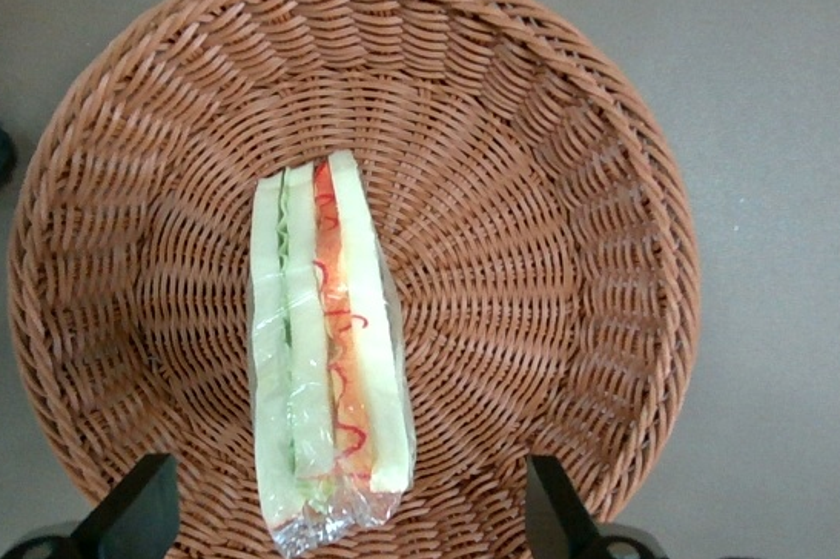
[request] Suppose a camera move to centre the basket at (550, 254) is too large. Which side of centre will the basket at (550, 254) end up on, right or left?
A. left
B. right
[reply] A. left
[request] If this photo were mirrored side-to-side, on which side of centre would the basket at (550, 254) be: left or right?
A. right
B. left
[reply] B. left
